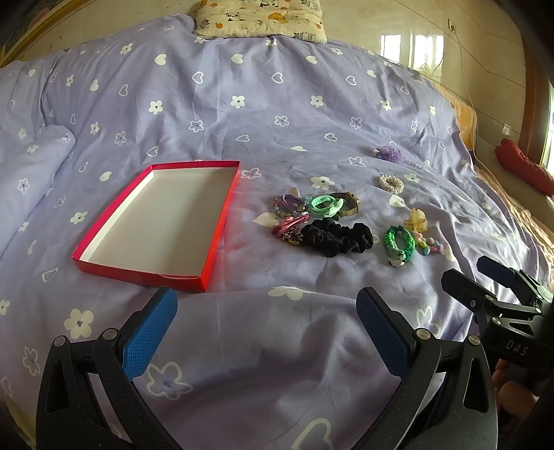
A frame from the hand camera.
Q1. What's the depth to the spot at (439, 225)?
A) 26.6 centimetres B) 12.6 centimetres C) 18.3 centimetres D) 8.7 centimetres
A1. A

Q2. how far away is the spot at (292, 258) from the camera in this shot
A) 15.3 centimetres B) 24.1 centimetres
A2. B

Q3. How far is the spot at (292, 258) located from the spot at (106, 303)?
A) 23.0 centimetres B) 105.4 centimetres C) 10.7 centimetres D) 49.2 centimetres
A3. A

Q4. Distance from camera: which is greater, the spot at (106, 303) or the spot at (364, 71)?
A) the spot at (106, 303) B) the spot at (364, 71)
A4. B

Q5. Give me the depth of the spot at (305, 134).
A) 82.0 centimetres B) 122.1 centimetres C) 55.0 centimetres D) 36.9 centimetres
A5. C

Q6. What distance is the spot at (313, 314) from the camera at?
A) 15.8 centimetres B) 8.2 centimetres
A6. A

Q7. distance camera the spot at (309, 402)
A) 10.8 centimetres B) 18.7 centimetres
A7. A

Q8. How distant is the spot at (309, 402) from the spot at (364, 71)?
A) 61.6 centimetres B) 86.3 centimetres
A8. B

